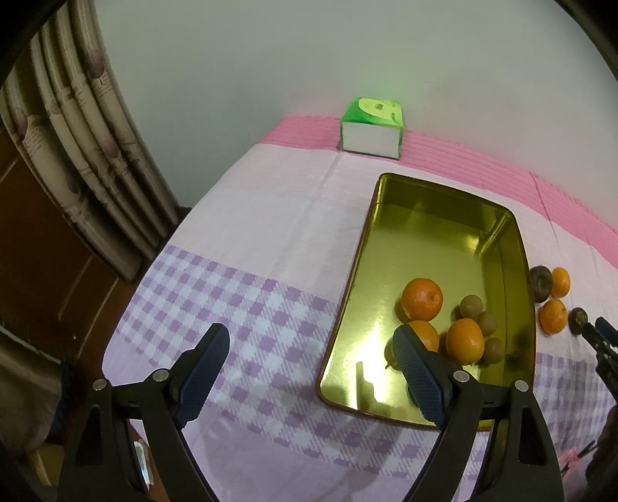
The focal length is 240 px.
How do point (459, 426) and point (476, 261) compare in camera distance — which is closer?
point (459, 426)

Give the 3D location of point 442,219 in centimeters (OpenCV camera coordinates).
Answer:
(16.4, -5.2, 25.7)

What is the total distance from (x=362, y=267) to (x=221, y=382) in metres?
0.173

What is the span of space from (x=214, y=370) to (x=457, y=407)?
0.306ft

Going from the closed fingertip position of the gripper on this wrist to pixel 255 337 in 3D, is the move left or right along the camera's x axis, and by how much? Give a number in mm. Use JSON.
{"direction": "left", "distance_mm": 48}

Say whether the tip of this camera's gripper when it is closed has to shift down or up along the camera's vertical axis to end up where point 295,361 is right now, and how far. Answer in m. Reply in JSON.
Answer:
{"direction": "down", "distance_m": 0.049}

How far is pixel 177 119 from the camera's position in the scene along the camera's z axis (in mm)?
558

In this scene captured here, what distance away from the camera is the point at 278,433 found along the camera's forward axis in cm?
15.3

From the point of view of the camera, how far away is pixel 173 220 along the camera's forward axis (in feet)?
3.142

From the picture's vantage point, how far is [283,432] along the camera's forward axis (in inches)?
6.04

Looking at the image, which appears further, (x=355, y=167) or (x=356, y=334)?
(x=355, y=167)

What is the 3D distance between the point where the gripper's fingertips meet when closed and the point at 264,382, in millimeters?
89

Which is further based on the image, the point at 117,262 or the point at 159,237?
the point at 159,237

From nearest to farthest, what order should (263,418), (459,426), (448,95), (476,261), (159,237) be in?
(459,426) → (263,418) → (476,261) → (448,95) → (159,237)

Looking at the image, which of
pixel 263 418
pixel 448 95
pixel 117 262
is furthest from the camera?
pixel 117 262

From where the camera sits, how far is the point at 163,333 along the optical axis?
20.7 cm

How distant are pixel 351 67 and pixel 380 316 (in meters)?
0.429

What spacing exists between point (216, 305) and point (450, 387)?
0.697ft

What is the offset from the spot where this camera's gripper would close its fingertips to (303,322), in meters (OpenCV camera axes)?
(-0.005, 0.019, 0.074)

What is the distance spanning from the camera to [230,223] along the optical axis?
0.926 ft

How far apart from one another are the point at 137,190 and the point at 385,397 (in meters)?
1.032

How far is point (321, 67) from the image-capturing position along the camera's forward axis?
1.133ft

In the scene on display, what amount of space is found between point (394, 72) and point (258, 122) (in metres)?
0.341

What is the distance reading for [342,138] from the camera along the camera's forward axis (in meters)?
0.337

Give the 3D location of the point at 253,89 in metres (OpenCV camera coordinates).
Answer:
(-0.128, -0.392, 0.426)

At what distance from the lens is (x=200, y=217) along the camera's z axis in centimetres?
29.6

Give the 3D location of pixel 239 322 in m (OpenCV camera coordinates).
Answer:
(-0.065, 0.057, 0.209)
